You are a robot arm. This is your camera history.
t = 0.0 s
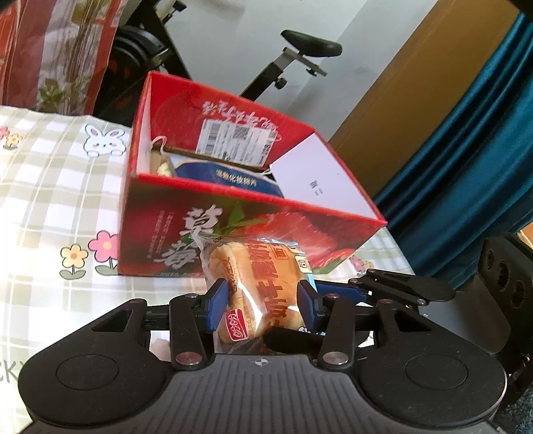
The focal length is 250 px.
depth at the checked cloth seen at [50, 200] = 211 millimetres.
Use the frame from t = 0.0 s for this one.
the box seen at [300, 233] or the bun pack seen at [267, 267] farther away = The box.
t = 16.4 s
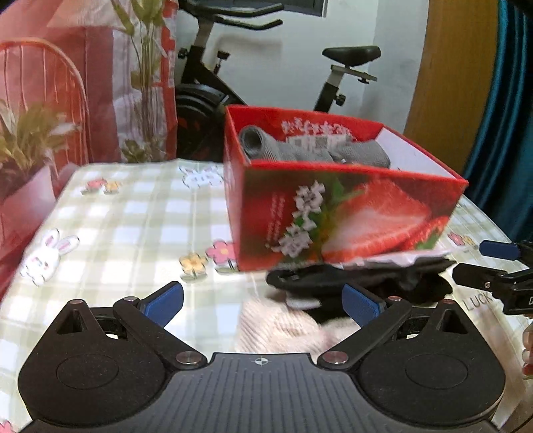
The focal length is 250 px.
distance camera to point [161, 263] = 268 millimetres.
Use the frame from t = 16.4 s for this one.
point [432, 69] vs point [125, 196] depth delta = 173 millimetres.
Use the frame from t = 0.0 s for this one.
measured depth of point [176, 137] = 354 millimetres.
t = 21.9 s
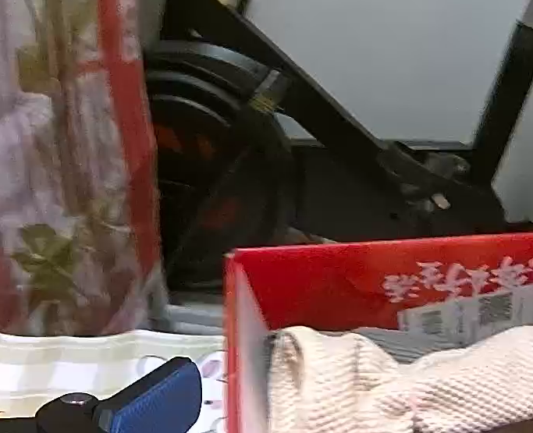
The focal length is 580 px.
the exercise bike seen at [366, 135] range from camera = 1004 millimetres.
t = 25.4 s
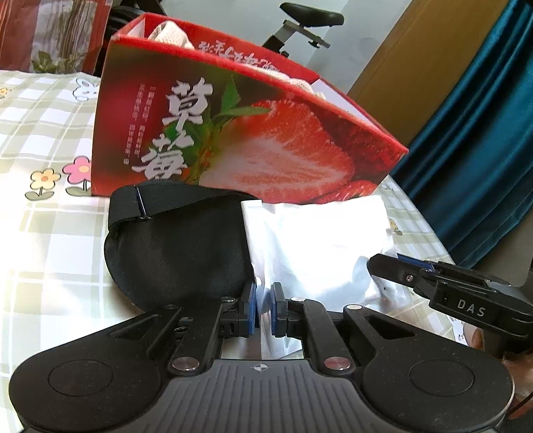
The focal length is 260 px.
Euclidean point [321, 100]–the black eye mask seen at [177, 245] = 150 millimetres.
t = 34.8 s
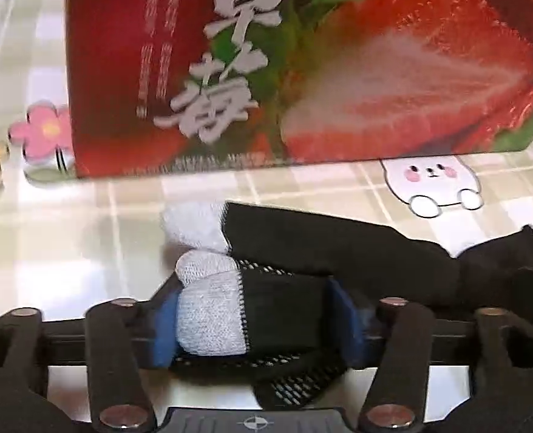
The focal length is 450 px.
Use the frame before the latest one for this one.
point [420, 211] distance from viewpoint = 811 millimetres.
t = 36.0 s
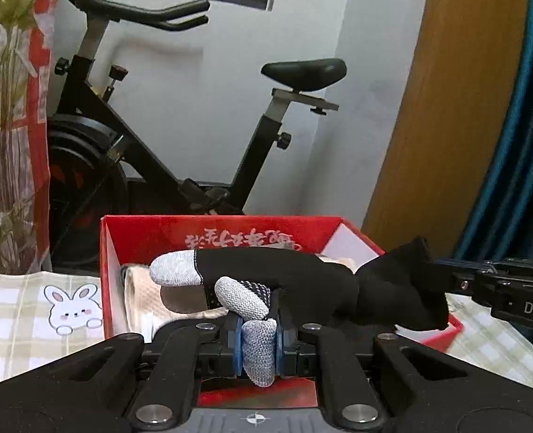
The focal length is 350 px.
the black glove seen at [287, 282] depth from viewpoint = 168 millimetres.
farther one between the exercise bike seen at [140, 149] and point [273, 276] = The exercise bike seen at [140, 149].
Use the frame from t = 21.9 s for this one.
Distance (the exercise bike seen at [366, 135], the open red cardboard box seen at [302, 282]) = 694 millimetres.
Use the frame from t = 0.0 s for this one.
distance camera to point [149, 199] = 156 millimetres.
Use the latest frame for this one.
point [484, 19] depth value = 619 millimetres.
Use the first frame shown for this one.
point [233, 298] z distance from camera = 154 millimetres.
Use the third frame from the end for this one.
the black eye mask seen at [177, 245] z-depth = 136 millimetres.
